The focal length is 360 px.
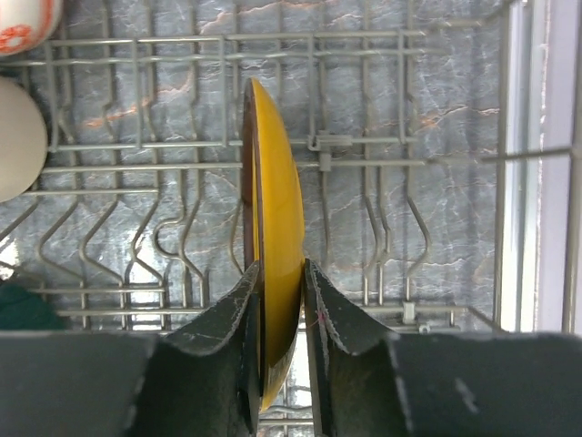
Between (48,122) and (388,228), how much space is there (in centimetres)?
24.6

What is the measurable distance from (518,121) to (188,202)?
9.18 inches

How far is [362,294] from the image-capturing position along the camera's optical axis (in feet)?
0.825

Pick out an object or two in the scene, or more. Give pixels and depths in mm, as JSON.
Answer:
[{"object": "yellow plate", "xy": [277, 200], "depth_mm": 116}]

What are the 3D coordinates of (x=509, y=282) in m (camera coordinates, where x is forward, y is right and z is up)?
(0.250, 0.156, -0.045)

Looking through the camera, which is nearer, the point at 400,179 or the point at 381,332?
the point at 381,332

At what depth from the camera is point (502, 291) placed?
251mm

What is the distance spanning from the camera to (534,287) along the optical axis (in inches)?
9.79

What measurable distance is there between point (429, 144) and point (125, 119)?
210 millimetres

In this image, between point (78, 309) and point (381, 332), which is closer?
point (381, 332)

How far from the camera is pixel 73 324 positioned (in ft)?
0.841

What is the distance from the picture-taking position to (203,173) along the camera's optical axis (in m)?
0.245

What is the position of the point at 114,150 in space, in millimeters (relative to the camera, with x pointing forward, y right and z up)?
(245, -121, 48)

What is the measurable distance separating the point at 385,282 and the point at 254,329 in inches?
6.53

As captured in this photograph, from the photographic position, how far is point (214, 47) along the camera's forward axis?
0.780 ft

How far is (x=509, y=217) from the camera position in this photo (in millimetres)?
246

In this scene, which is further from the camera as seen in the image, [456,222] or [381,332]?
[456,222]

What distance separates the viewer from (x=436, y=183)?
24.5 centimetres
